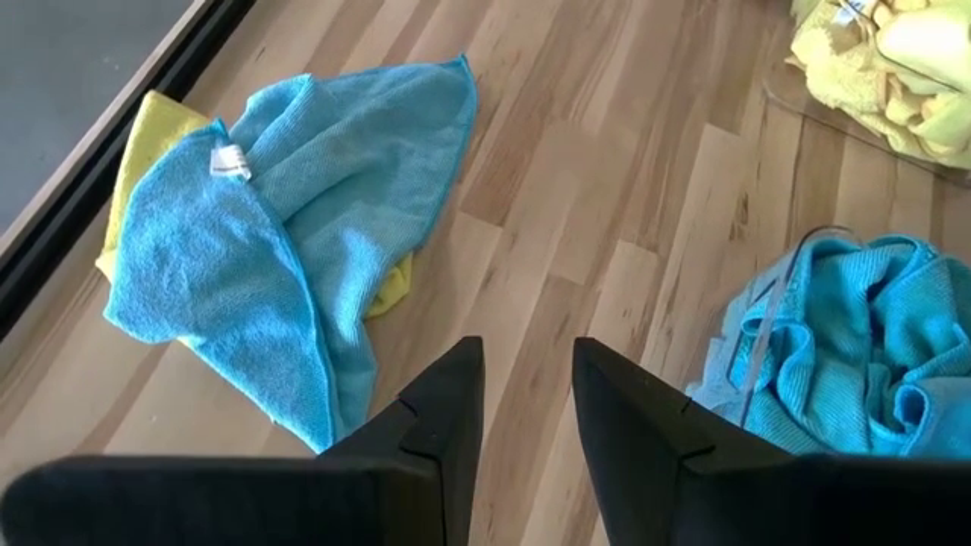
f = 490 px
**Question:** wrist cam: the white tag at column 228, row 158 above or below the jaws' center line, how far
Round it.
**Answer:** 0.02m up

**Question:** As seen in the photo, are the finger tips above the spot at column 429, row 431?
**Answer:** yes

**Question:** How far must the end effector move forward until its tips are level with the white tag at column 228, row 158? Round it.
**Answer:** around 0.23m

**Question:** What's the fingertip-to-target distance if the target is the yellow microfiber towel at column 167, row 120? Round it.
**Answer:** around 0.36m

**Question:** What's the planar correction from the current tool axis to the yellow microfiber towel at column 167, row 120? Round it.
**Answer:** 0.24m left and 0.04m up

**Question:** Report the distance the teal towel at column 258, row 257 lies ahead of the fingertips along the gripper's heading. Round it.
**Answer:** around 0.20m

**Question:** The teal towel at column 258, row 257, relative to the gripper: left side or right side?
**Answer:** left

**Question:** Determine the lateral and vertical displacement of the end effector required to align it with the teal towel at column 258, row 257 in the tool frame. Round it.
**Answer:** 0.16m left and 0.04m down

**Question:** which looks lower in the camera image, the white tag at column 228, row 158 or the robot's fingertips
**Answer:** the robot's fingertips

